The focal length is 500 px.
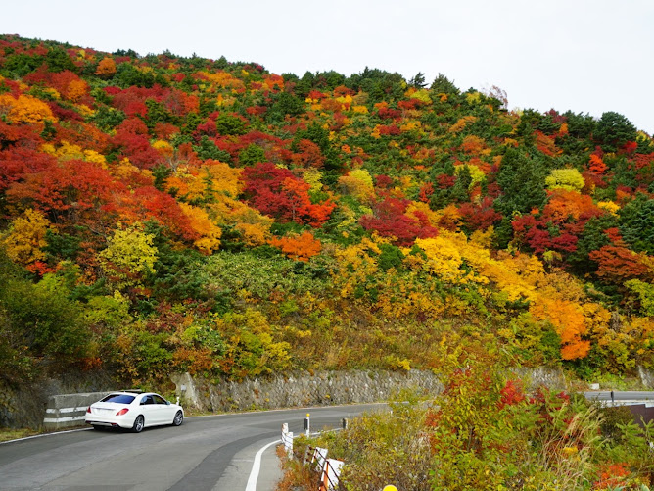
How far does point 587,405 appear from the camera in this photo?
11472 millimetres

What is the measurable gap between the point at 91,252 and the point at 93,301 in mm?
5300

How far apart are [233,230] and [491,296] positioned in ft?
65.3

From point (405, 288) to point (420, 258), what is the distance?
3583 mm

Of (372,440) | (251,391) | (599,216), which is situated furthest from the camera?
(599,216)

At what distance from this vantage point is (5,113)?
39802mm

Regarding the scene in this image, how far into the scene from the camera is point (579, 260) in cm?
4080

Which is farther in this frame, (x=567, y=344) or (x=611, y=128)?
(x=611, y=128)

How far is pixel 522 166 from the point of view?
51.4m

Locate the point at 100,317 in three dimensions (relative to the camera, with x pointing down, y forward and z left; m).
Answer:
(3.06, 21.46, 9.72)

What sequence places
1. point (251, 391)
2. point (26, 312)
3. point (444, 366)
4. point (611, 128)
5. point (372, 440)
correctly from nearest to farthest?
point (444, 366)
point (372, 440)
point (26, 312)
point (251, 391)
point (611, 128)

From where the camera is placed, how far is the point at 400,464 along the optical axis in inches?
257

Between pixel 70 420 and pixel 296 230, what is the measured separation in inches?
942

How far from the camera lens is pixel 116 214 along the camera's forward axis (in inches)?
1125

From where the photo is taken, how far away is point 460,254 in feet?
131

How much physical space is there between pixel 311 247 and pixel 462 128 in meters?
44.3

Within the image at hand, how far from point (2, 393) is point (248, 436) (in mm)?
7878

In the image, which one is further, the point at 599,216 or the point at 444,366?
the point at 599,216

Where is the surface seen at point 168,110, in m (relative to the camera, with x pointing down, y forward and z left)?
(-16.61, 61.51, 19.44)

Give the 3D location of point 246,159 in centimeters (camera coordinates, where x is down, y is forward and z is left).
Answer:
(-850, 4936, 797)

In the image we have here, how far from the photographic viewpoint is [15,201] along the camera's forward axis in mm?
27222

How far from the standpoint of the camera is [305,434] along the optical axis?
1238 cm

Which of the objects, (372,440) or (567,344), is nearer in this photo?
(372,440)
